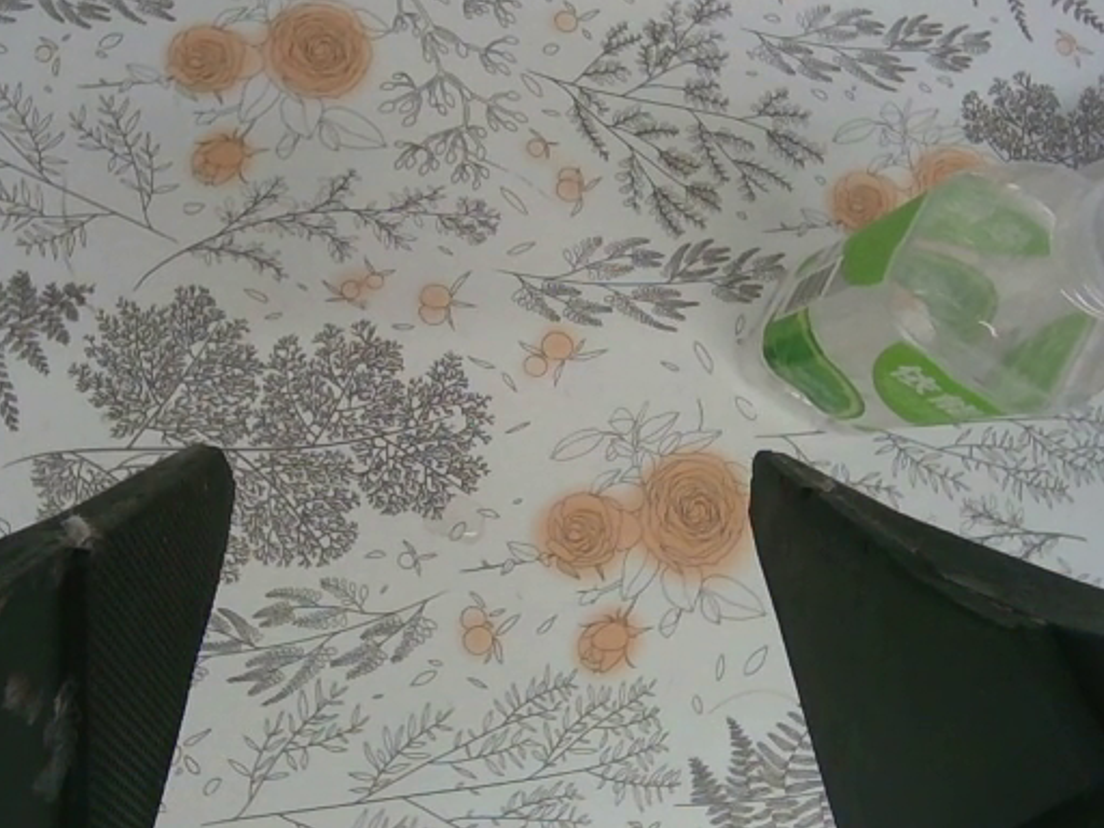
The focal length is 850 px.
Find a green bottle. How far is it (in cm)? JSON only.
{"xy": [941, 315], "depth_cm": 21.4}
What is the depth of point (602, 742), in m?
0.29
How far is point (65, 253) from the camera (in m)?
0.29
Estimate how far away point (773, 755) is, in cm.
29.8
